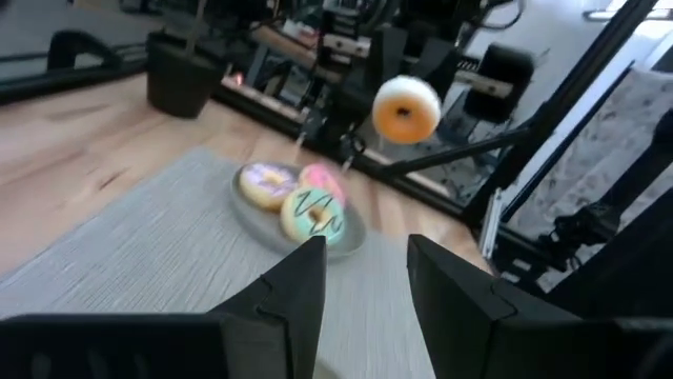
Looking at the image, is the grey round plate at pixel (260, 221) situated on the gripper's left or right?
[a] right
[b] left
[b]
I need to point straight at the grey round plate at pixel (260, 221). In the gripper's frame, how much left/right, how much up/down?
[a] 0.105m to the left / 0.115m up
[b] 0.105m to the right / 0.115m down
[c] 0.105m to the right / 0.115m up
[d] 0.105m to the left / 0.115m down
[d]
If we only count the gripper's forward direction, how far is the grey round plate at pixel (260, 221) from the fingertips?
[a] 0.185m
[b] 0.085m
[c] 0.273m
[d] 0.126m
[c]
